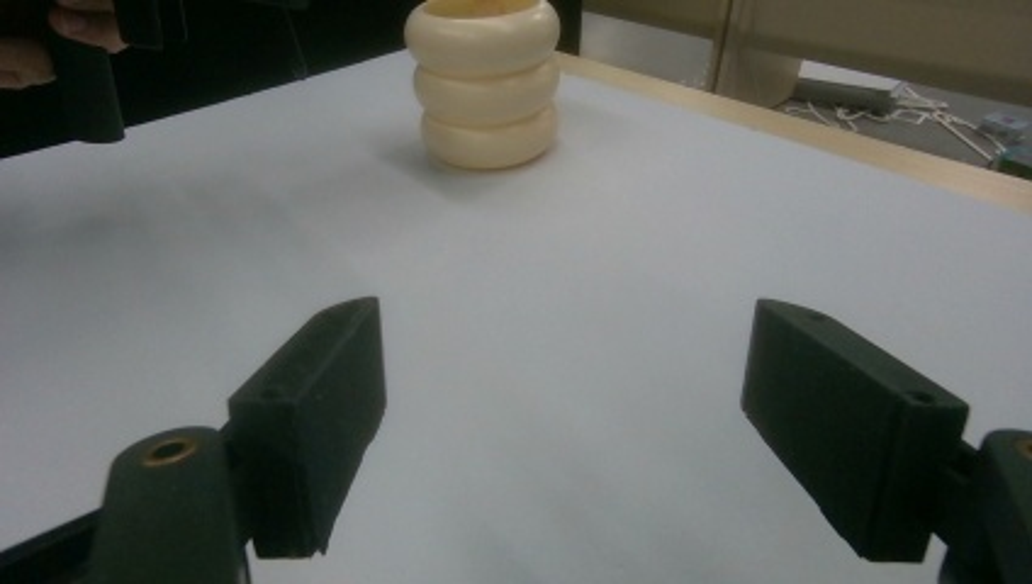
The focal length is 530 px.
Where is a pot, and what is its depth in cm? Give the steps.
Position in the image: (485, 83)
Edge pixels: (414, 85), (556, 85)
Span in pixels = 556 − 414 = 142 px
Actual span ≈ 9.6 cm
Distance = focal length × actual span / span in pixels = 530 × 9.6 / 142 = 35.8 cm
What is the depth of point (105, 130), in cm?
28.5
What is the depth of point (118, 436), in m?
0.220
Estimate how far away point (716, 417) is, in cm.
21.3
